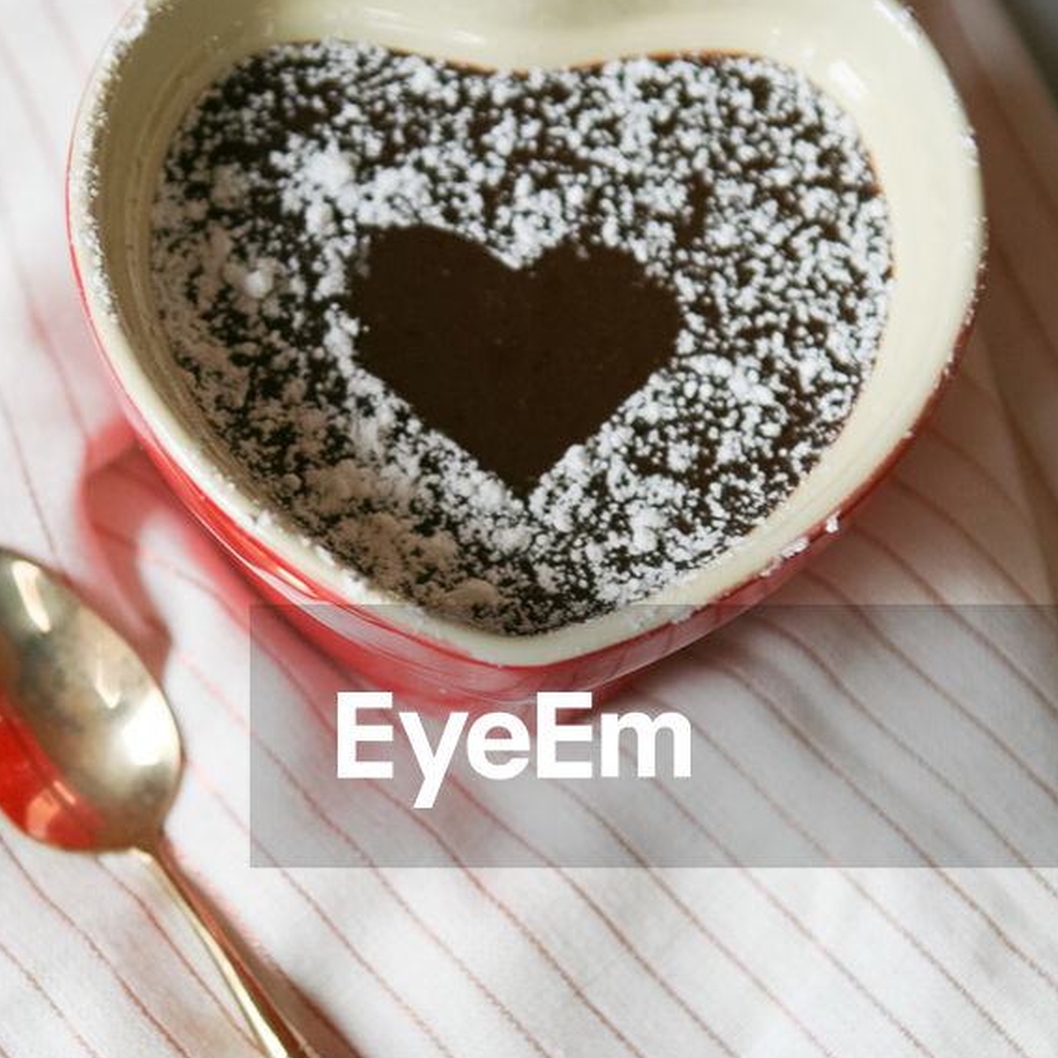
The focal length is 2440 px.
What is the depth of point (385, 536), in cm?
27.6
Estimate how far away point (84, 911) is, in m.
0.285
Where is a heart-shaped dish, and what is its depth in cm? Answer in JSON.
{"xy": [519, 34], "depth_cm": 29.0}
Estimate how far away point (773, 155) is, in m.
0.292
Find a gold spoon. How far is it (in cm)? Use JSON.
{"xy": [120, 795], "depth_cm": 28.8}
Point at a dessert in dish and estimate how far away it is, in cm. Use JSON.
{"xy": [517, 310], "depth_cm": 28.5}
